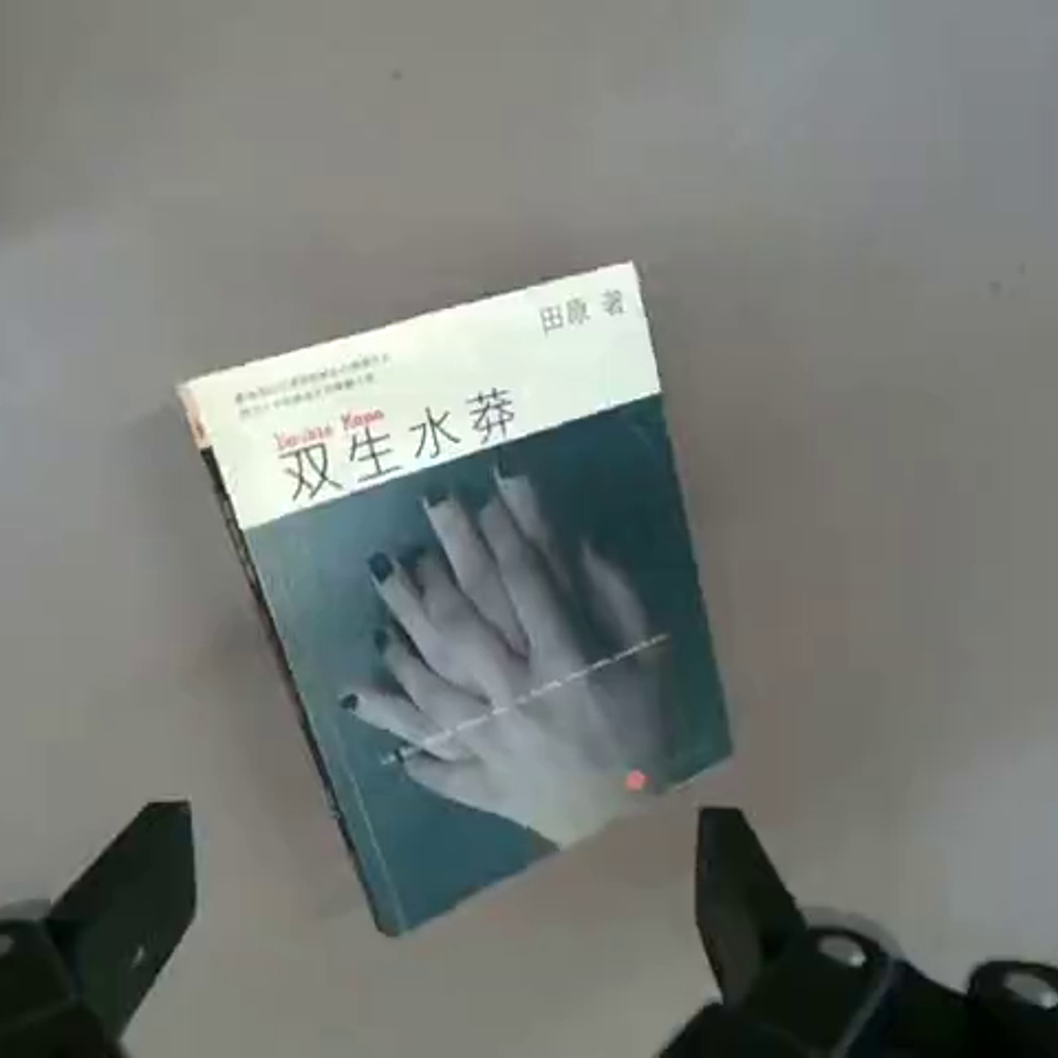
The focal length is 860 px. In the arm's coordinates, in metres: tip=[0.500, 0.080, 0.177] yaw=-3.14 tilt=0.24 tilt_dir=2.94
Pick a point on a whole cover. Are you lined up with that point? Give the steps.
Whole cover: at (463, 585)
Spot straight below the gripper: (378, 613)
Offset right in the image ≈ 0.032 m
Offset up in the image ≈ 0.007 m
Image right, in the arm's axes = (cos(yaw), sin(yaw)) = (cos(-3.14), sin(-3.14)) = (-1.000, -0.002)
Image up, in the arm's axes = (-sin(yaw), cos(yaw)) = (0.002, -1.000)
Move = offset right · image right + offset up · image up = 0.032 · (-1.000, -0.002) + 0.007 · (0.002, -1.000) = (-0.032, -0.007) m
Goal = tip + move = (0.500, 0.080) + (-0.032, -0.007) = (0.468, 0.073) m
Distance to move = √((-0.032)² + (-0.007)²) = 0.033 m
Lined up (within 0.02 m)? 0.033 ≥ 0.02, so no
